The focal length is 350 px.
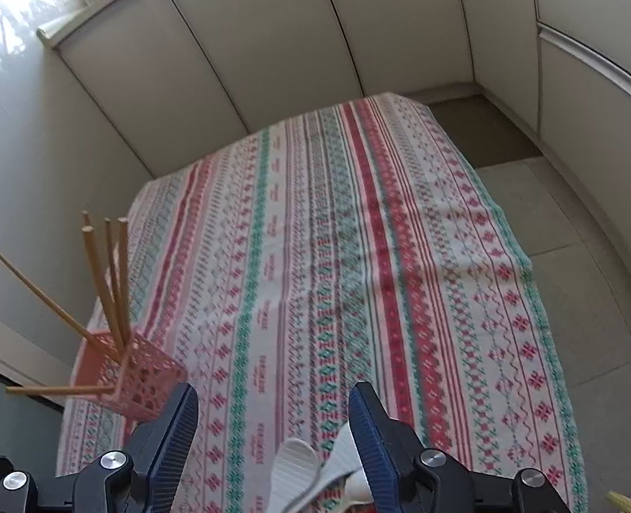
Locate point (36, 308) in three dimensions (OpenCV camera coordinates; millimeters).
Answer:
(-593, 93, 576)

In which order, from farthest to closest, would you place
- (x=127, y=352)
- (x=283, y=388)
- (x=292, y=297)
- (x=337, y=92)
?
(x=337, y=92), (x=292, y=297), (x=283, y=388), (x=127, y=352)

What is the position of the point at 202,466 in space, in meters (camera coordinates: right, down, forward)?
(-0.109, 0.207, 0.291)

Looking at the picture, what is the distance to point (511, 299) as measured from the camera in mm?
310

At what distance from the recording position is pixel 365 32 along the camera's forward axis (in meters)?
0.909

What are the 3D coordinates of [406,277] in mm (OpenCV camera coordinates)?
(95, 20, 359)

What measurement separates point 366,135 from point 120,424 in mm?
554

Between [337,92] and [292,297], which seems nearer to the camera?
[292,297]

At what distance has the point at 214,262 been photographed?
0.476 metres

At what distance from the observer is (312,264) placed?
1.368 feet

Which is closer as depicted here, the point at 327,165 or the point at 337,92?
the point at 327,165

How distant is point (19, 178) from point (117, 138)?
48.9 cm

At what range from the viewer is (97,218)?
85.6 cm

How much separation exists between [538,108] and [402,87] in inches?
18.55

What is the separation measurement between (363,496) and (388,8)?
1.136m

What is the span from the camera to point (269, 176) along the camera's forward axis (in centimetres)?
55.9

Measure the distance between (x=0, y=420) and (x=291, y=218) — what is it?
1.814 ft

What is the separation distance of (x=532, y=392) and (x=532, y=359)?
3.1cm

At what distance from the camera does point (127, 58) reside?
0.856 metres

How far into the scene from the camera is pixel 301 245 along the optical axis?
1.456 feet

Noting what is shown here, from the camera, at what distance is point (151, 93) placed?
0.968m

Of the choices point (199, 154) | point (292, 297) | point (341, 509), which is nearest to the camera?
point (341, 509)

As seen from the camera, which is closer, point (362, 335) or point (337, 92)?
point (362, 335)
